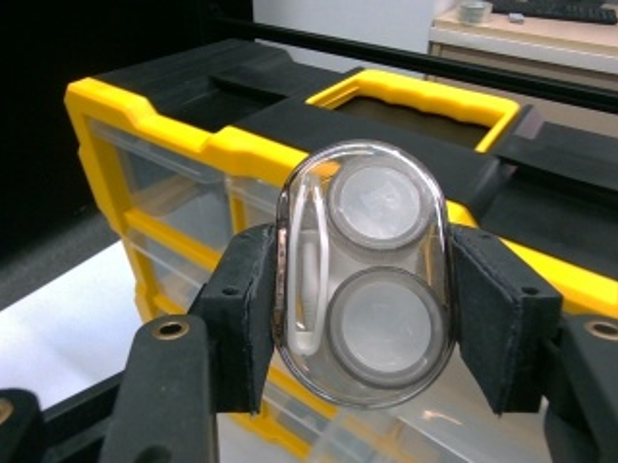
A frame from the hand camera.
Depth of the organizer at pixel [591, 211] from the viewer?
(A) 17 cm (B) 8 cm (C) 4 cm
(A) 17 cm
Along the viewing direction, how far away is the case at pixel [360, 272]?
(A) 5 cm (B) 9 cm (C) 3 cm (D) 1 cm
(B) 9 cm
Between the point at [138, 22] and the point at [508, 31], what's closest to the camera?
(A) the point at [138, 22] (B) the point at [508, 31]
(B) the point at [508, 31]
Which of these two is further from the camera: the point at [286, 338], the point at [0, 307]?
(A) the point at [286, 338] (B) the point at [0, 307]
(B) the point at [0, 307]
